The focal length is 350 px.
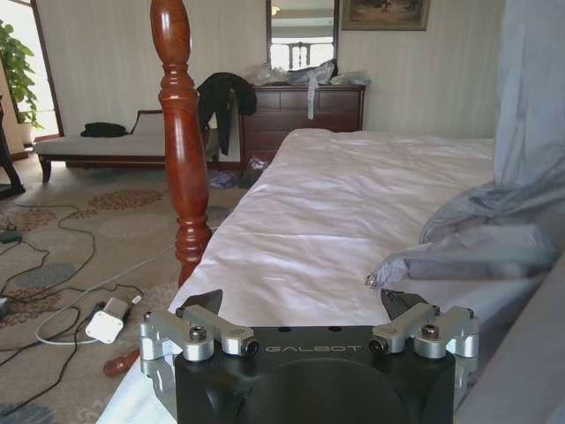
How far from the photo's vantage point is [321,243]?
0.495 metres

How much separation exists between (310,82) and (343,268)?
9.731ft

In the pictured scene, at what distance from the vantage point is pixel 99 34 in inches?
142.63

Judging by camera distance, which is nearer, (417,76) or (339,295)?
(339,295)

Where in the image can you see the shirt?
(494, 247)

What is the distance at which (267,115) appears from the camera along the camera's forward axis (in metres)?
3.278

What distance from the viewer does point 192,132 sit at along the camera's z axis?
0.803m

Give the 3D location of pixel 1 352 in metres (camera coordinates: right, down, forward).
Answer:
(-0.969, 0.468, 1.182)

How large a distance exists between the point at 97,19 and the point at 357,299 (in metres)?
4.342

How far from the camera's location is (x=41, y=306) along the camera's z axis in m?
1.435

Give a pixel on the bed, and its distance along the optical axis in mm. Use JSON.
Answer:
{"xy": [327, 204], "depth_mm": 661}

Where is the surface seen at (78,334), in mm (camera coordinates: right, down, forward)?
(-759, 434, 1268)

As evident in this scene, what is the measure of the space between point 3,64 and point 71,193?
296.1 cm

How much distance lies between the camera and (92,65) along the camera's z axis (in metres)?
3.735

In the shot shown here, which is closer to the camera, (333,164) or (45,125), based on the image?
(333,164)

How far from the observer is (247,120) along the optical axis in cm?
332.2

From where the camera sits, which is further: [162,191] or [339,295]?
[162,191]

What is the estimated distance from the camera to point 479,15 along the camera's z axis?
3269mm

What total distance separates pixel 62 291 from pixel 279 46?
2.948 m
